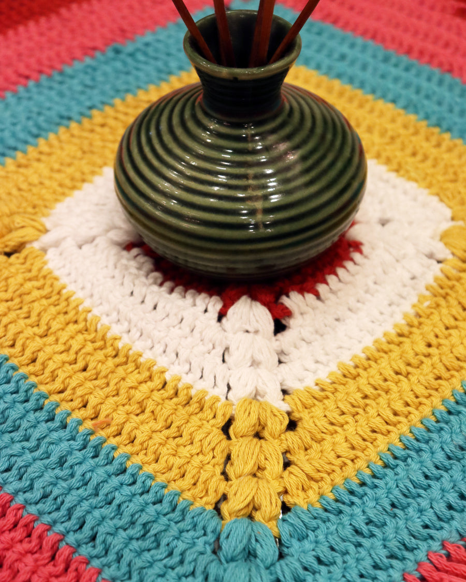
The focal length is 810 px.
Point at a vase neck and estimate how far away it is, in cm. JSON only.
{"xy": [241, 94], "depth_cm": 27.7}
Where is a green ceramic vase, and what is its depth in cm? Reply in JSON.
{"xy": [241, 164], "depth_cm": 27.9}
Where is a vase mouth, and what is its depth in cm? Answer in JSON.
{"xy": [240, 46], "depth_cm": 29.2}
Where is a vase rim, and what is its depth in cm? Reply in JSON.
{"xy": [238, 70], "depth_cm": 26.8}
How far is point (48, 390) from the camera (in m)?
0.29
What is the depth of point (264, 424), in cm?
28.7
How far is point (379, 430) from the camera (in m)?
0.28
